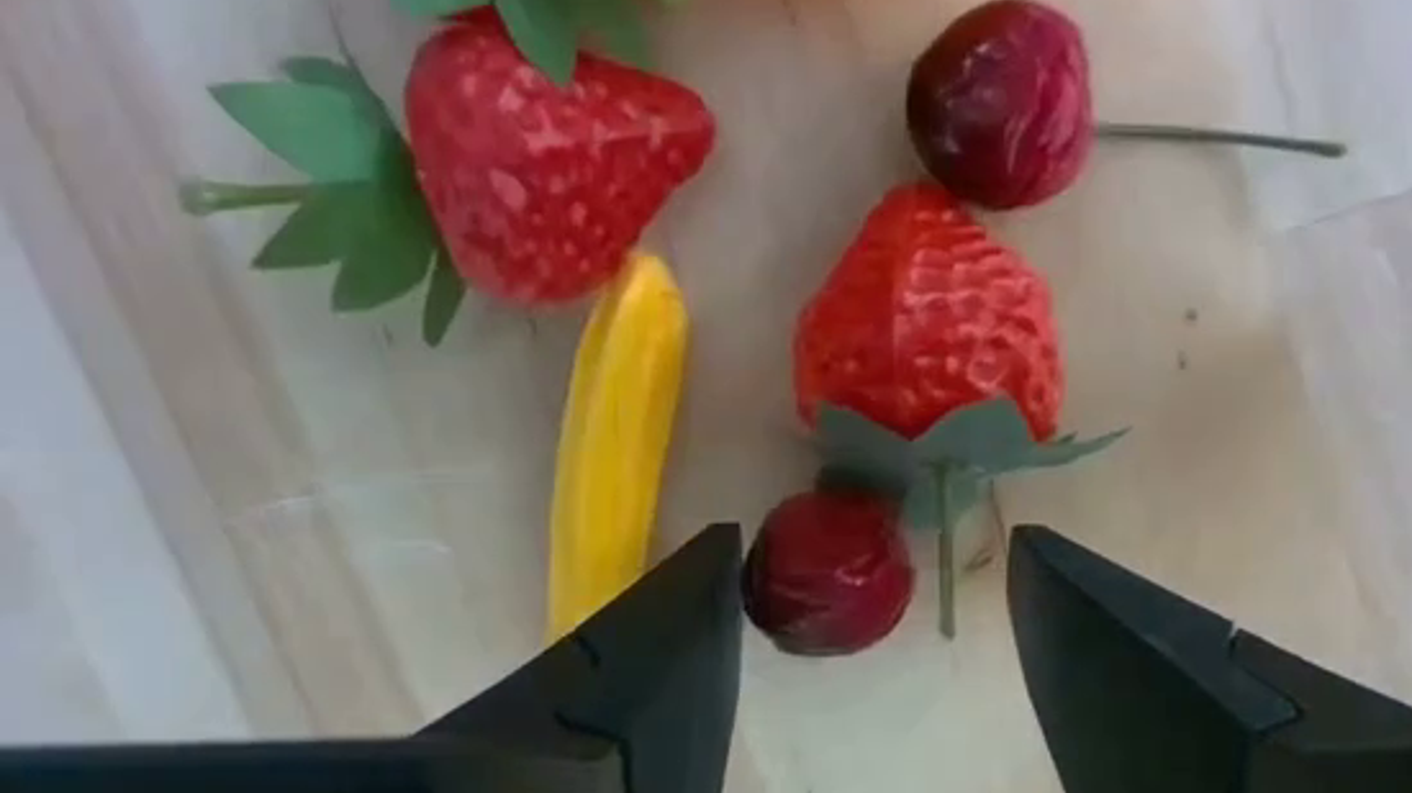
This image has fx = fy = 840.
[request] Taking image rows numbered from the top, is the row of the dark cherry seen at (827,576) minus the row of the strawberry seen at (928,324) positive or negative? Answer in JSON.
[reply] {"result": "positive"}
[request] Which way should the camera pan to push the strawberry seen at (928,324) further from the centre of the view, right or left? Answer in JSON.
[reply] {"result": "left"}
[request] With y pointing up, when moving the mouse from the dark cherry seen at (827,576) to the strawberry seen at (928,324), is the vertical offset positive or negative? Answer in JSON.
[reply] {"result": "positive"}
